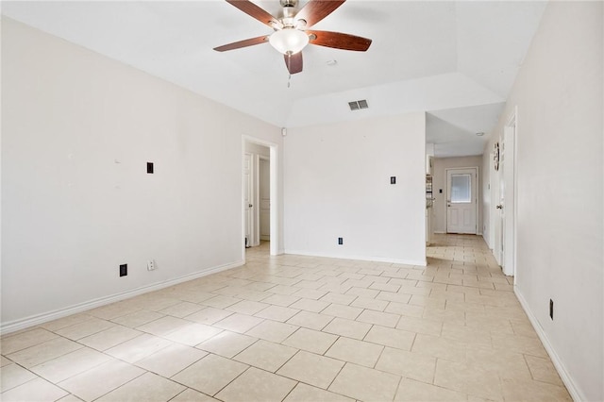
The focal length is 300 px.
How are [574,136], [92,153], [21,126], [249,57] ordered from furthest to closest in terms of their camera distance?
1. [249,57]
2. [92,153]
3. [21,126]
4. [574,136]

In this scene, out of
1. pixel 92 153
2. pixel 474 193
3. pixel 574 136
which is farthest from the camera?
pixel 474 193

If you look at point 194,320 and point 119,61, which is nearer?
point 194,320

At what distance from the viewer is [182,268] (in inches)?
145

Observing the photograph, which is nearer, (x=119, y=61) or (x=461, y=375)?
(x=461, y=375)

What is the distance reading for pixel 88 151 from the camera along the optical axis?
277 centimetres

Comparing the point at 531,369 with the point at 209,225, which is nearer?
the point at 531,369

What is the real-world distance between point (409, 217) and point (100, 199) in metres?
4.02

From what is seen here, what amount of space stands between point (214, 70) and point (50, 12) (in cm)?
160

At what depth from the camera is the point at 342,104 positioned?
15.9 ft

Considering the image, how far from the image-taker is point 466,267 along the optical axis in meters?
4.45

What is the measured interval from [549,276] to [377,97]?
333cm

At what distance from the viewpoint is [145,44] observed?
2.95 meters

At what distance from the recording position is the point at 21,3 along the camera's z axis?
7.30ft

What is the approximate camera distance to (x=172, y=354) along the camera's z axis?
1.97 meters

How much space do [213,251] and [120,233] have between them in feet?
4.36

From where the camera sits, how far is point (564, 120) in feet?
5.67

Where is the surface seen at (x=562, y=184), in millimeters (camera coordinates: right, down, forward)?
(1524, -97, 1764)

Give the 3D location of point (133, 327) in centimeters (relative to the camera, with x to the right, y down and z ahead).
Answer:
(-133, 101, 238)

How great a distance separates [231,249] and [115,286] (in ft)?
5.51

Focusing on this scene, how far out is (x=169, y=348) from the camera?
2043mm

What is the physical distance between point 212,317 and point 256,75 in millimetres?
3044

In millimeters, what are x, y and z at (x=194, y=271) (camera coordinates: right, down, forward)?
(-1372, 901, 3855)
